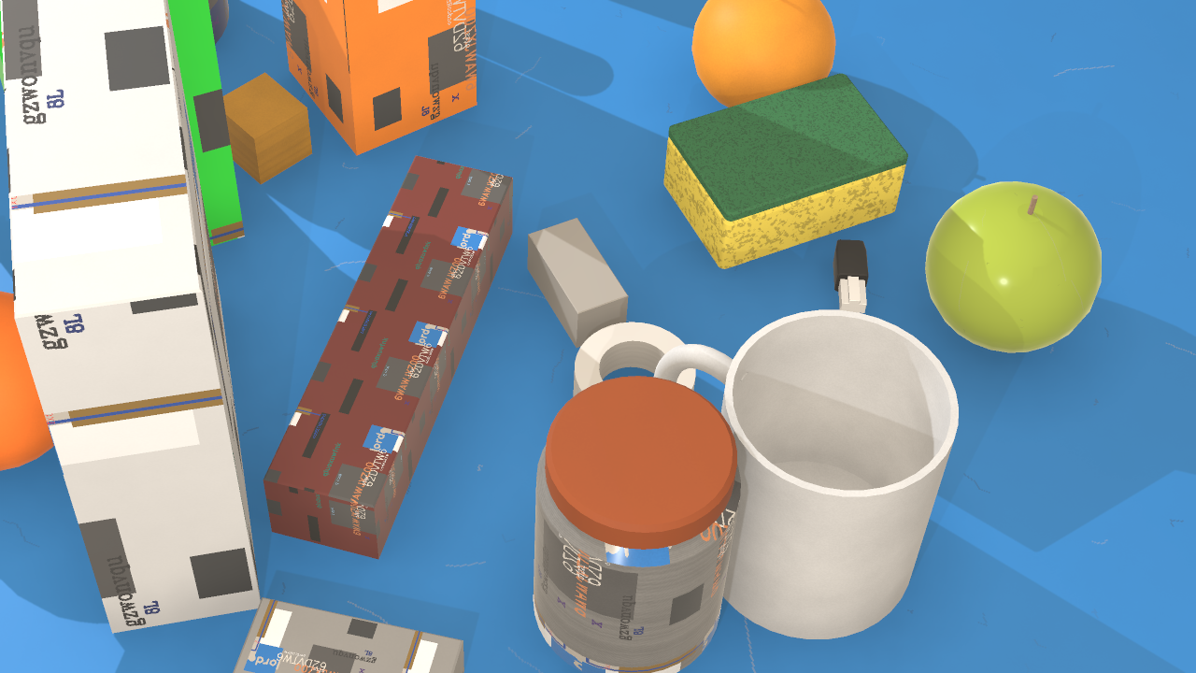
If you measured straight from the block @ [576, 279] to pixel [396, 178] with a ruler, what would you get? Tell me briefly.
I get 12.5 cm.

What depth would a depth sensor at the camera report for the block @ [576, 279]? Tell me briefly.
Depth: 86.4 cm.

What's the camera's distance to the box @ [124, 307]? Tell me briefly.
62.0 cm.

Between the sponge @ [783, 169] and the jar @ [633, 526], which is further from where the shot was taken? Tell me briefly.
The sponge, it's more distant.

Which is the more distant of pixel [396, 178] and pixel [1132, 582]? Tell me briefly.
Pixel [396, 178], by depth.

